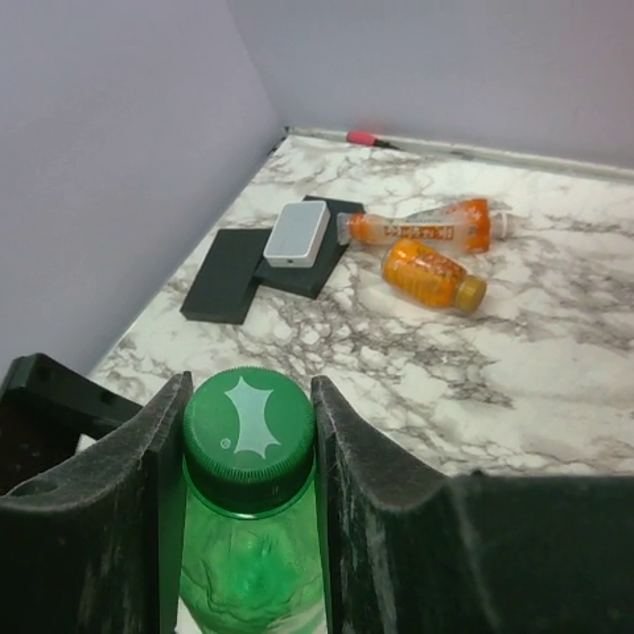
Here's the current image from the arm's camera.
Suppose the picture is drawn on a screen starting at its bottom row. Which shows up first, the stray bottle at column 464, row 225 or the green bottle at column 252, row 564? the green bottle
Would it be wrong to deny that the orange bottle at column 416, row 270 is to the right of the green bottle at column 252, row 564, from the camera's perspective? yes
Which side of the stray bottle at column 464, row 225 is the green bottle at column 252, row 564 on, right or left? left
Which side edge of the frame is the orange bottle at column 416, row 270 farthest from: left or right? left
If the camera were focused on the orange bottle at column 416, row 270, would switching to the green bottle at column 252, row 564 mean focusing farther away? no
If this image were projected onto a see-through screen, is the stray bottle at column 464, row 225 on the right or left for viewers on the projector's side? right
